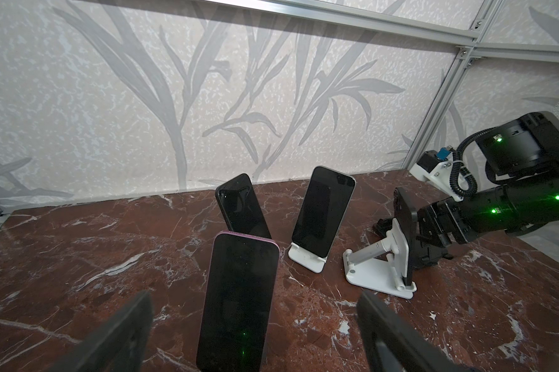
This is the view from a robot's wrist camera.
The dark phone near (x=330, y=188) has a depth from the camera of 359 millimeters.
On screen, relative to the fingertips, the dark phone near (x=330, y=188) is higher.
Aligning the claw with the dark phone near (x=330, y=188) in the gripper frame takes 128 millimeters to the right and 82 millimeters down.
